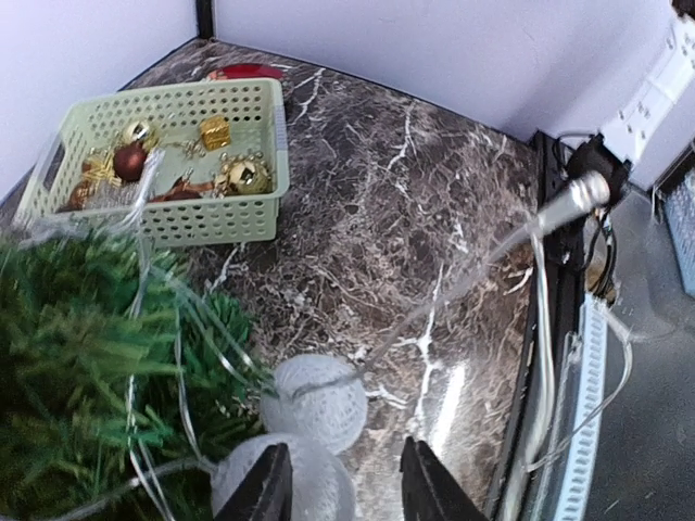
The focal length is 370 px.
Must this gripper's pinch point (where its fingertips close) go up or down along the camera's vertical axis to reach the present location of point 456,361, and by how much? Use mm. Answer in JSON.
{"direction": "down", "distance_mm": 47}

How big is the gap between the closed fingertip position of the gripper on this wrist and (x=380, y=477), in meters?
0.242

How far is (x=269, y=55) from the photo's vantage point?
61.7cm

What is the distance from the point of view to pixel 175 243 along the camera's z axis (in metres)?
0.372

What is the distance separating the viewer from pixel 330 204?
17.37 inches

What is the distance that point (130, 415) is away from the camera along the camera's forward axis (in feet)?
0.272

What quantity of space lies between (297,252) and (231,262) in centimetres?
7.1

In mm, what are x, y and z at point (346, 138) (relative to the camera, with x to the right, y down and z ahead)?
(12, -175, 509)

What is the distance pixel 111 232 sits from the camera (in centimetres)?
11.0

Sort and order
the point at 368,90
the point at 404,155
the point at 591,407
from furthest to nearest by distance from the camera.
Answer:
the point at 368,90 > the point at 404,155 > the point at 591,407

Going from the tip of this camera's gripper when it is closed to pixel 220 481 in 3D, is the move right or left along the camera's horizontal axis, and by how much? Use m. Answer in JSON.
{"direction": "left", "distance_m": 0.039}

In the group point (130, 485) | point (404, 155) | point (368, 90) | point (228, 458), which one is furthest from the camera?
point (368, 90)

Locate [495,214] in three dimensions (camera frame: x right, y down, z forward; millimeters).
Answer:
(213, -64, 470)

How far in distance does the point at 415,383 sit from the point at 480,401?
7.2 centimetres

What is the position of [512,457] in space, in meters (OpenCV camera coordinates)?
(0.172, 0.193, 0.306)

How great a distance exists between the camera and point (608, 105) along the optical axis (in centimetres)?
49.9

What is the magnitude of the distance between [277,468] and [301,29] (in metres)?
0.753

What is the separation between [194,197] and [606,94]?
0.668 metres

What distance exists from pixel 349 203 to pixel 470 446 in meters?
0.303

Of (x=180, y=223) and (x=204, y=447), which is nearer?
(x=204, y=447)

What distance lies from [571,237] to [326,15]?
568 mm

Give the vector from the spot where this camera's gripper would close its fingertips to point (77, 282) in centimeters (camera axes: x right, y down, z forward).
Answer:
(-8.1, -4.8, 0.1)

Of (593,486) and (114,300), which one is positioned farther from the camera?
(593,486)

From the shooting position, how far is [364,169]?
48.0 centimetres

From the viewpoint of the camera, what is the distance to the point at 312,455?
0.110 metres

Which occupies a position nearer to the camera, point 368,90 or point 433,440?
point 433,440

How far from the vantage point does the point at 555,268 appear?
17.13 inches
